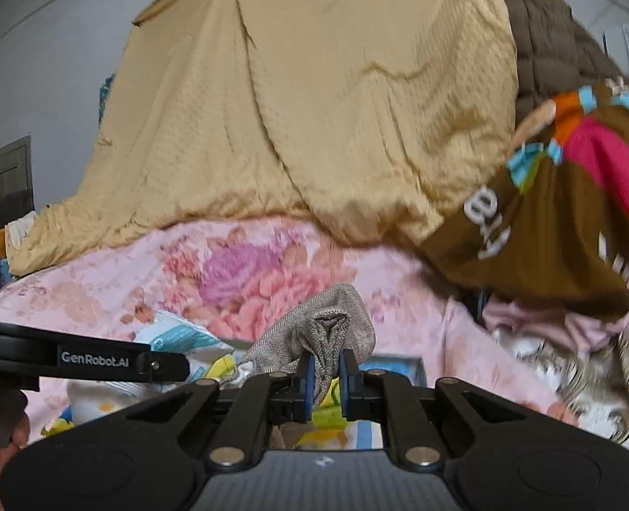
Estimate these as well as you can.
### depth of point column 552, row 58
No need to be exact.
42 cm

### Of the two, point column 377, row 161 and point column 546, row 199, which is closest to the camera?
point column 546, row 199

### Not the pixel distance, the real one: how far is point column 552, row 58 from point column 231, row 60? No need to be exact.
77 cm

### I'd like to know the distance between point column 126, row 140 and point column 574, row 168. No need to be exact.
103 cm

### Estimate the camera's range to point column 574, row 168. No need to be exact.
30 cm

### camera to point column 231, row 60 distance pls
No need to be exact.
77 cm

### what is the distance from camera to point column 126, row 140 minus the distance to point column 538, row 249
No need to be exact.
50 cm

